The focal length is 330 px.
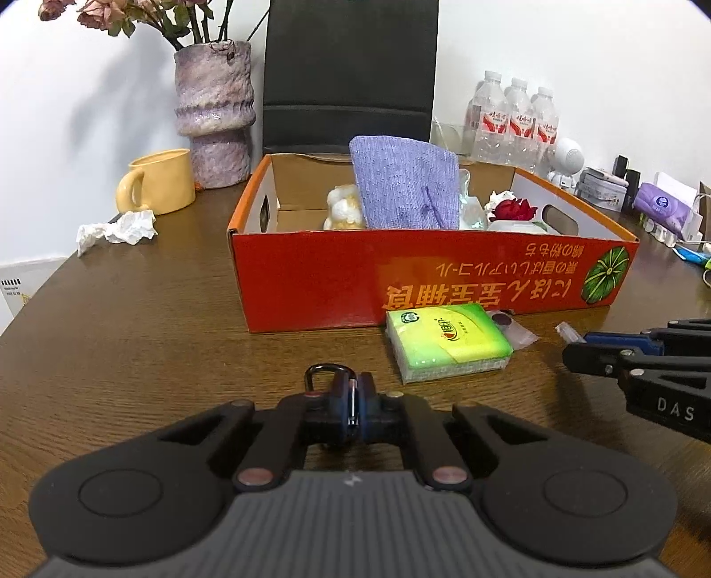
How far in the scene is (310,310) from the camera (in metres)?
0.203

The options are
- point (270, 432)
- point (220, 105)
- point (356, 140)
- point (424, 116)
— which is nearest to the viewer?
point (270, 432)

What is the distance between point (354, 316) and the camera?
21.0 cm

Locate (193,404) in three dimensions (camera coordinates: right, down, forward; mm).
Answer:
(-88, 58, 161)

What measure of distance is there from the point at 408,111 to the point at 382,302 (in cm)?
37.0

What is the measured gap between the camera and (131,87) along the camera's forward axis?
1.441ft

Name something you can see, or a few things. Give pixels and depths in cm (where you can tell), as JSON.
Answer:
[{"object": "table", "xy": [133, 338], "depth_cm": 19.8}, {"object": "red box", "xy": [337, 284], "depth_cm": 19.3}, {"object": "carabiner", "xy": [331, 378]}]

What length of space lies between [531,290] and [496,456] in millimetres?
191

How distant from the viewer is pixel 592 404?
16.4cm

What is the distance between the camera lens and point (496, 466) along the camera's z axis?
0.199ft

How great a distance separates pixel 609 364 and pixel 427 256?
4.93 inches

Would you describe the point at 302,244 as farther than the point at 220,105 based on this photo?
No

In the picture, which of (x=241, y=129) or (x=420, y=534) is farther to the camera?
(x=241, y=129)

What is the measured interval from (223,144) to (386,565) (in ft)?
1.765

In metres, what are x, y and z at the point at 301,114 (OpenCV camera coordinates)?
(-0.077, -0.269, 0.430)

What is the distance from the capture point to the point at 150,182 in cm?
36.1

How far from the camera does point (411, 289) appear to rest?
0.665ft

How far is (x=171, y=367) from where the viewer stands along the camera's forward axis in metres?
0.181
